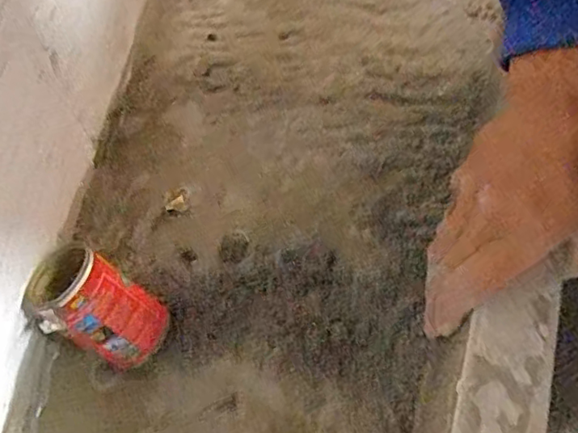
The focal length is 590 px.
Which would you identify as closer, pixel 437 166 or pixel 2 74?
pixel 2 74

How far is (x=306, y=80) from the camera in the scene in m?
0.58

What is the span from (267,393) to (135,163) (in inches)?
9.23

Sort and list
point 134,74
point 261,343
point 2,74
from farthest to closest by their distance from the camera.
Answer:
point 134,74 → point 261,343 → point 2,74

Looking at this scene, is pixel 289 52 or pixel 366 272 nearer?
pixel 366 272

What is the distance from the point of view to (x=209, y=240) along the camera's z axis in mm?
491

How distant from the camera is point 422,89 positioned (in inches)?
22.72

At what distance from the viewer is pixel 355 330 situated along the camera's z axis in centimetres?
44.8

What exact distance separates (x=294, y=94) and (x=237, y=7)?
12.8cm

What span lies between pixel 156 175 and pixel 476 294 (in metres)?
0.31

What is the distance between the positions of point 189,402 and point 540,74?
0.32m

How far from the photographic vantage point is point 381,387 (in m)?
0.43

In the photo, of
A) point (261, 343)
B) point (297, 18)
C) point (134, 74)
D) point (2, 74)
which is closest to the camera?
point (2, 74)

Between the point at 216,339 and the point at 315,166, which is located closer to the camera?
the point at 216,339

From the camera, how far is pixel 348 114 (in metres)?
0.56

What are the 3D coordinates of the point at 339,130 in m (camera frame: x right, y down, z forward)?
(0.047, -0.080, 0.549)

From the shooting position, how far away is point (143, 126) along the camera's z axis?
545 mm

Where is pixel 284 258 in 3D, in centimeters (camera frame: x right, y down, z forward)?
(-0.4, 3.4, 48.2)

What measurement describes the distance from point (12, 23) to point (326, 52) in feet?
1.09

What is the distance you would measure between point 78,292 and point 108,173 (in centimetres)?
17.7

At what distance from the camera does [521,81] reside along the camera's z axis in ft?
1.11

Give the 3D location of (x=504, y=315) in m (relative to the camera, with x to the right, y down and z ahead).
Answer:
(0.114, 0.053, 0.314)

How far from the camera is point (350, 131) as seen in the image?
54.9 centimetres
